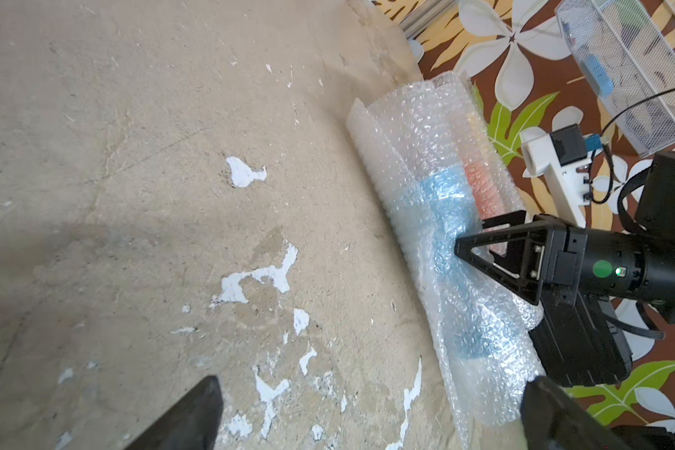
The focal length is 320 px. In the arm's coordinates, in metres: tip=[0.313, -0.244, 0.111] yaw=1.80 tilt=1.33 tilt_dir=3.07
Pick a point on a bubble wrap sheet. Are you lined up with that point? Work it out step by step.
Bubble wrap sheet: pixel (433, 165)
Where the gripper would land, going straight down: (204, 434)
Gap right in the picture ≈ 0.114 m
Gap up in the picture ≈ 0.212 m
Picture right, in the arm's axes = (cos(yaw), sin(yaw)) = (cos(1.80), sin(1.80)) = (-0.227, 0.974)
Picture up, in the arm's axes = (-sin(yaw), cos(yaw)) = (-0.974, -0.227)
Move = gap right × picture right + gap up × picture up = 0.114 × (-0.227, 0.974) + 0.212 × (-0.974, -0.227) = (-0.232, 0.063) m
New position = tip + move = (0.313, -0.244) + (-0.232, 0.063) = (0.081, -0.181) m
Length of the move = √((-0.232)² + 0.063²) = 0.240 m
Lined up (within 0.02 m)? 0.240 ≥ 0.02, so no
